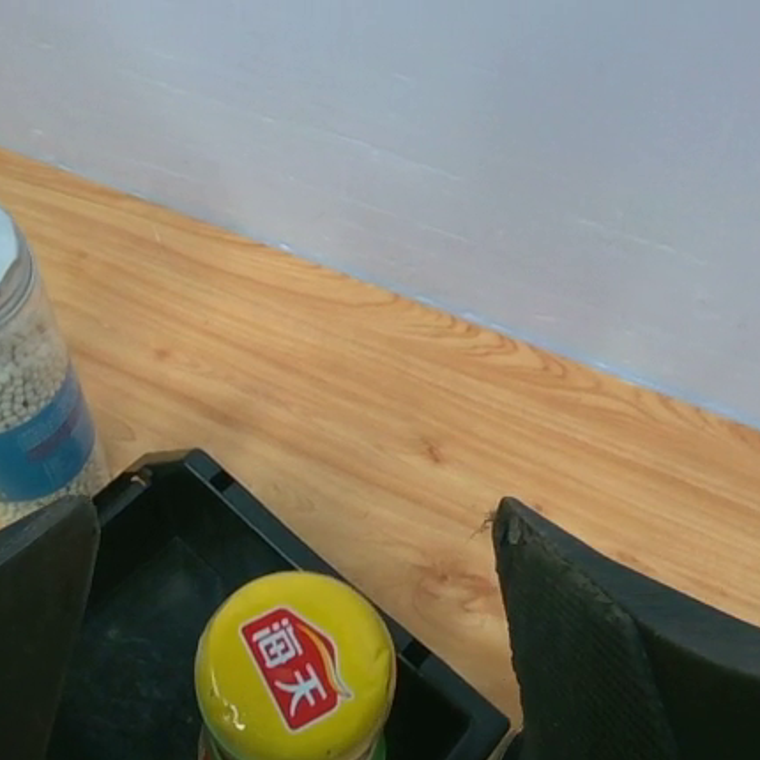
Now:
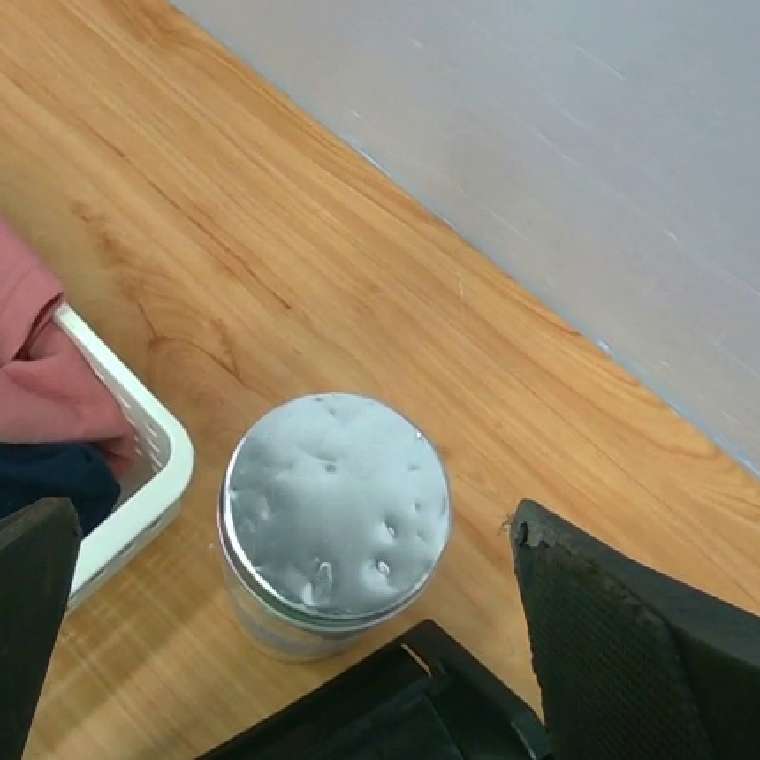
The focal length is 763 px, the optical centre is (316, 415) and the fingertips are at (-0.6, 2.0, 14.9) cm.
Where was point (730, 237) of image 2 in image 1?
[301, 99]
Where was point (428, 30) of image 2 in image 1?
[49, 31]
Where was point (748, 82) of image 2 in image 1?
out of view
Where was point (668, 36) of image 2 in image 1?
out of view
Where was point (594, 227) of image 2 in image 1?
[224, 140]
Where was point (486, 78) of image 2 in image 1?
[102, 52]
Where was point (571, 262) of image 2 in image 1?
[228, 182]
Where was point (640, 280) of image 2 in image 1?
[273, 170]
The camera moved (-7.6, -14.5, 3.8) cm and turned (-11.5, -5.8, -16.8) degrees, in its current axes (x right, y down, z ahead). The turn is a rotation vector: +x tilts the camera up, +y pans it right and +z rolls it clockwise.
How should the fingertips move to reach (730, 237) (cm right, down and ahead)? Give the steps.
Match in image 1: (301, 99)
Lens distortion: small
With the camera's turn undone = (301, 99) rotated by (11.5, 5.8, 16.8) degrees = (508, -79)
Parallax in y = -79 - 237 = -316 px
Pixels from centre = -79 - 415 = -494 px
Depth = (focal length * move down - pixels from centre * move ahead) / parallax = (763 * (-14.5) - (-494) * 3.8) / (-316) = (-11063.5 - (-1877.2)) / (-316) = -9186.3 / (-316) = 29.1 cm
Right of the camera ≈ 15.9 cm
Down from the camera ≈ -6.9 cm
Offset = (right, down, depth) - fingertips = (15.9, -6.9, 29.1) - (-0.6, 2.0, 14.9) = (16.5, -8.9, 14.2) cm
Between the fingers? no
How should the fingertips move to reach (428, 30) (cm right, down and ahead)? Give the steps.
Match in image 1: (49, 31)
Lens distortion: small
With the camera's turn undone = (49, 31) rotated by (11.5, 5.8, 16.8) degrees = (260, -232)
Parallax in y = -232 - 30 = -262 px
Pixels from centre = -232 - 415 = -647 px
Depth = (focal length * move down - pixels from centre * move ahead) / parallax = (763 * (-14.5) - (-647) * 3.8) / (-262) = (-11063.5 - (-2458.6)) / (-262) = -8604.9 / (-262) = 32.8 cm
Right of the camera ≈ 4.9 cm
Down from the camera ≈ -16.7 cm
Offset = (right, down, depth) - fingertips = (4.9, -16.7, 32.8) - (-0.6, 2.0, 14.9) = (5.5, -18.7, 17.9) cm
Between the fingers? no
